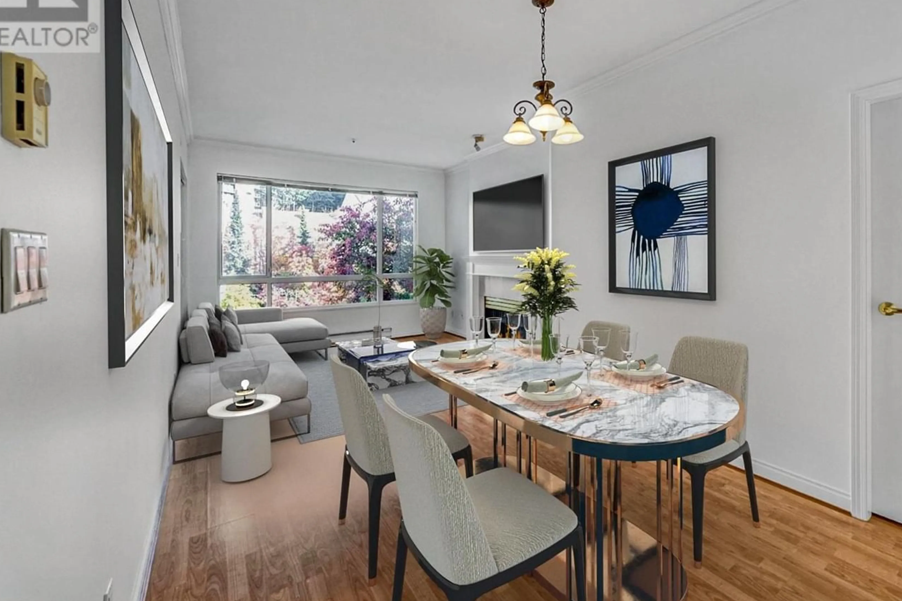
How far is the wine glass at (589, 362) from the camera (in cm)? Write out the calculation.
Edges: (583, 336), (588, 387)
Real size ≈ 22.9 cm
Size in the image = √((588 - 583)² + (387 - 336)²) = 51 px
Focal length ≈ 460 px
Depth = focal length · real size / size in the image = 460 · 22.9 / 51 = 206.5 cm
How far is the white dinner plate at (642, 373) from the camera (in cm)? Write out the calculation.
Edges: (611, 370), (666, 370)
Real size ≈ 22.6 cm
Size in the image = 666 - 611 = 55 px
Depth = focal length · real size / size in the image = 460 · 22.6 / 55 = 189.0 cm
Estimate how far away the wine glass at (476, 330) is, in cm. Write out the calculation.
Edges: (475, 315), (477, 346)
Real size ≈ 15.8 cm
Size in the image = √((477 - 475)² + (346 - 315)²) = 31 px
Depth = focal length · real size / size in the image = 460 · 15.8 / 31 = 234.5 cm
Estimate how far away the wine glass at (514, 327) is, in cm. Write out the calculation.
Edges: (515, 312), (515, 340)
Real size ≈ 15.5 cm
Size in the image = 340 - 312 = 28 px
Depth = focal length · real size / size in the image = 460 · 15.5 / 28 = 254.6 cm
